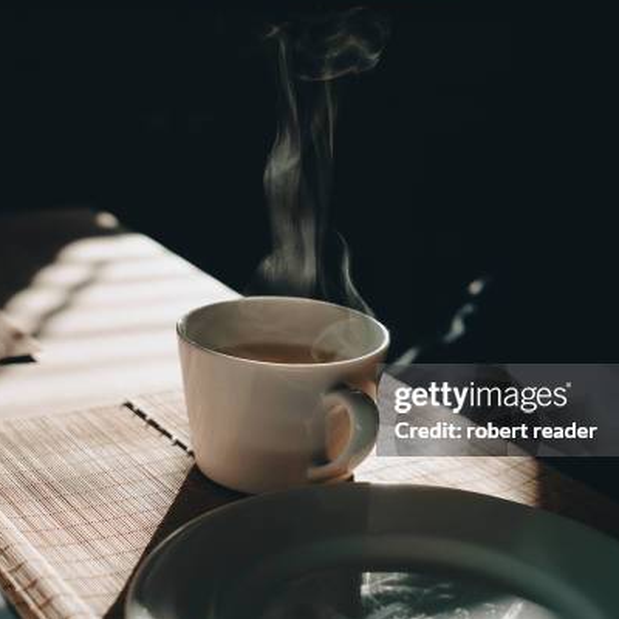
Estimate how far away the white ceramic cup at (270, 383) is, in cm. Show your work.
Opposite edges: (177, 346), (389, 346)
True size ≈ 10.0 cm
Size in the image = 389 − 177 = 212 px
Focal length ≈ 930 px
Depth = focal length × true size / size in the image = 930 × 10.0 / 212 = 43.9 cm
